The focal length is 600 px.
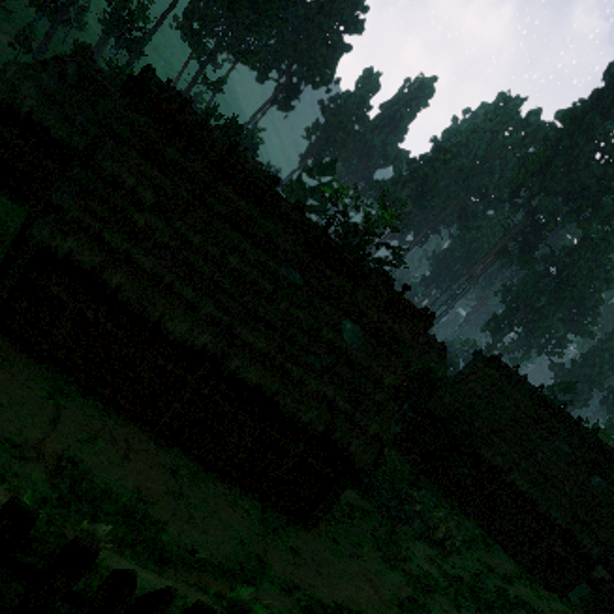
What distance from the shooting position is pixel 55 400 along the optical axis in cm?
1521

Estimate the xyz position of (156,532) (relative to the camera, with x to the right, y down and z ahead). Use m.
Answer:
(-3.47, 5.21, 12.84)

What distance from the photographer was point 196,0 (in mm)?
72232

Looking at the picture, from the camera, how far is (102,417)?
16150mm

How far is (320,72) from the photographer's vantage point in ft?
277

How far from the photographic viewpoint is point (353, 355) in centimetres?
1982

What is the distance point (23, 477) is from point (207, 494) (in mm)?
5986

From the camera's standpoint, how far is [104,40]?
73159 mm

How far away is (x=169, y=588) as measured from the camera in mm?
5125

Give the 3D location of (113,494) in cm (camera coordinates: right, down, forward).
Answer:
(-456, 445, 1318)

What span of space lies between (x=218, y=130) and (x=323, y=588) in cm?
3106

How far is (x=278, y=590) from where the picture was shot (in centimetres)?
1403

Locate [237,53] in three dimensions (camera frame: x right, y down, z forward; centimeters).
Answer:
(-828, -2721, 7258)

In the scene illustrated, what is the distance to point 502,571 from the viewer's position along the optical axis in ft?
92.7
